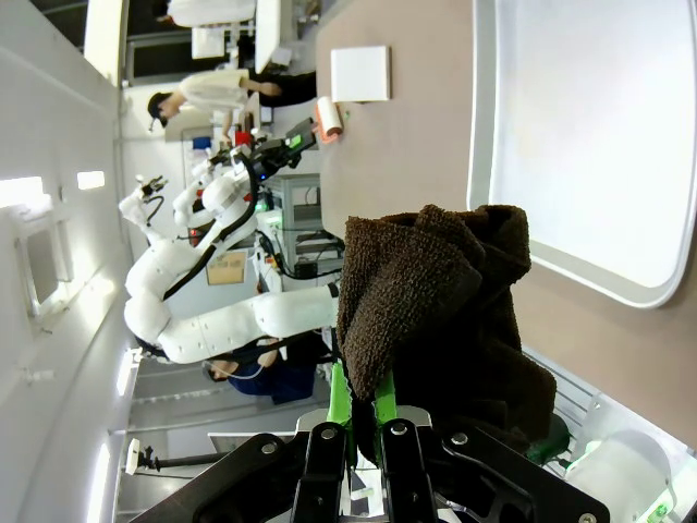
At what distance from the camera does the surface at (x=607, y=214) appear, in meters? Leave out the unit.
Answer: 0.324
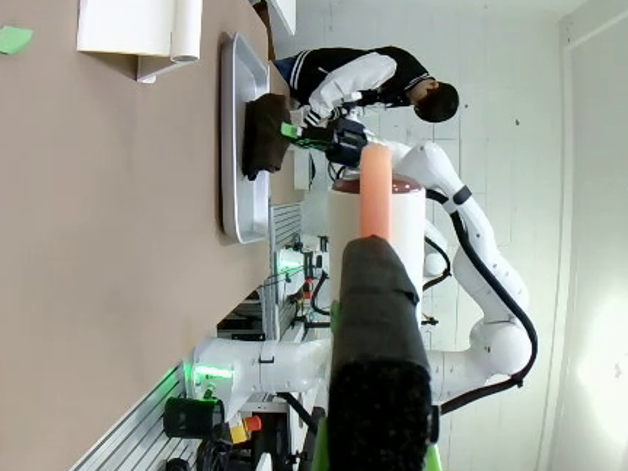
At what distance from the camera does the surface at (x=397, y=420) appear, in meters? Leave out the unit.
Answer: 0.089
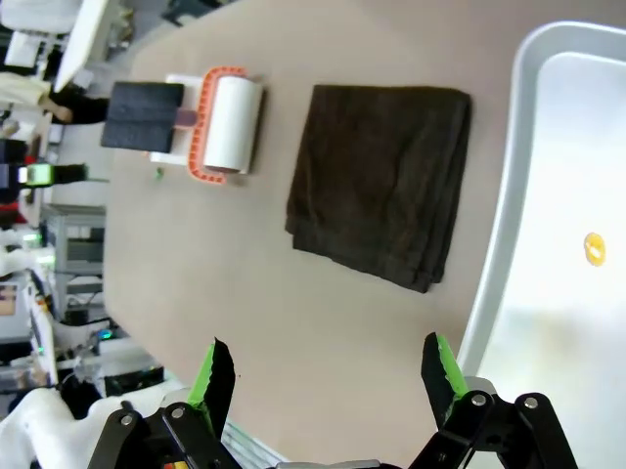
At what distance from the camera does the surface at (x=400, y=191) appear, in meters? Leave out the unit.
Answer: 0.286
